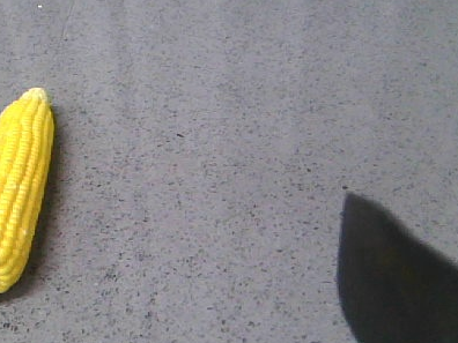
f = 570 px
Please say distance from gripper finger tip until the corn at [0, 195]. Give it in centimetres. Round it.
24
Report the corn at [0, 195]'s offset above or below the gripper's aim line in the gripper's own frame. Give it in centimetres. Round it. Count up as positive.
-10
